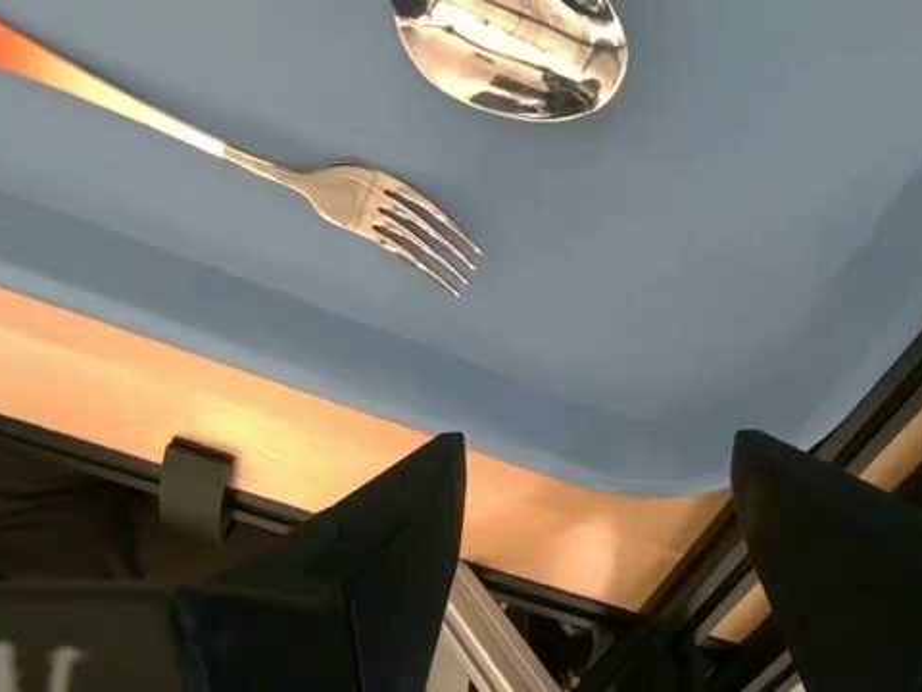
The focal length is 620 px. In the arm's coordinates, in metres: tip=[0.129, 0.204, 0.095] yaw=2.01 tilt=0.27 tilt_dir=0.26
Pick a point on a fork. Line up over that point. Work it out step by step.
Fork: at (362, 198)
Where the gripper would land: (588, 240)
Offset right in the image ≈ -0.065 m
Offset up in the image ≈ 0.010 m
Image right, in the arm's axes = (cos(yaw), sin(yaw)) = (cos(2.01), sin(2.01)) = (-0.425, 0.905)
Image up, in the arm's axes = (-sin(yaw), cos(yaw)) = (-0.905, -0.425)
Move = offset right × image right + offset up × image up = -0.065 × (-0.425, 0.905) + 0.010 × (-0.905, -0.425) = (0.019, -0.063) m
Target = tip + move = (0.129, 0.204) + (0.019, -0.063) = (0.148, 0.141) m
Length of the move = √(0.019² + (-0.063)²) = 0.066 m
Lined up before moving (within 0.02 m)? 0.066 ≥ 0.02, so no
